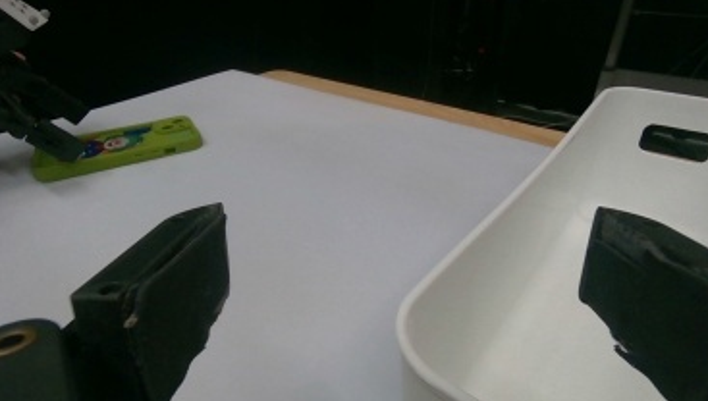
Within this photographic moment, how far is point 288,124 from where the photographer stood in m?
0.487

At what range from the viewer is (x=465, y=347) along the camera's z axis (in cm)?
18.1

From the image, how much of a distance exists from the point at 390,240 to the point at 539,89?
2091mm

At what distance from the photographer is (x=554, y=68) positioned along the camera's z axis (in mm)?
2000

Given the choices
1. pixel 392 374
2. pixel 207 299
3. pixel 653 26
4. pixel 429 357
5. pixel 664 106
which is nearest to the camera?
pixel 207 299

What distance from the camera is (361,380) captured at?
0.206 metres

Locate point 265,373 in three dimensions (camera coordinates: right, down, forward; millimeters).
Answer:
(-45, 87, 211)

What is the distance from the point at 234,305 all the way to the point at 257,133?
258 millimetres

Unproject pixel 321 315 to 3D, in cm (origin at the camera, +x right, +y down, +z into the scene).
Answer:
(-1.9, 6.7, 24.3)

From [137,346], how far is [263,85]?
59.2cm

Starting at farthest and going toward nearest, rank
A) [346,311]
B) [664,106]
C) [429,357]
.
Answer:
[664,106] > [346,311] > [429,357]

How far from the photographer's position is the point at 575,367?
0.670 feet

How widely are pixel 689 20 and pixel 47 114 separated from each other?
6.269 feet

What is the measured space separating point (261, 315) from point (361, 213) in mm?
120

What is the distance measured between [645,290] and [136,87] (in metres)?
1.322

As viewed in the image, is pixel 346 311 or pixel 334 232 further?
pixel 334 232

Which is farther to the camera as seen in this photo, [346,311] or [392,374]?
[346,311]

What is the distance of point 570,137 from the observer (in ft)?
0.699

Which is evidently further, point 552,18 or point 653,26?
point 552,18

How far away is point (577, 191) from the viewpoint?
286 mm

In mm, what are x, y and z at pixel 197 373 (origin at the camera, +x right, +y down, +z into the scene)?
(-79, 88, 213)

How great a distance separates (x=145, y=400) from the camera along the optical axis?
6.7cm

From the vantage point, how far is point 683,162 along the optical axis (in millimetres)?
275
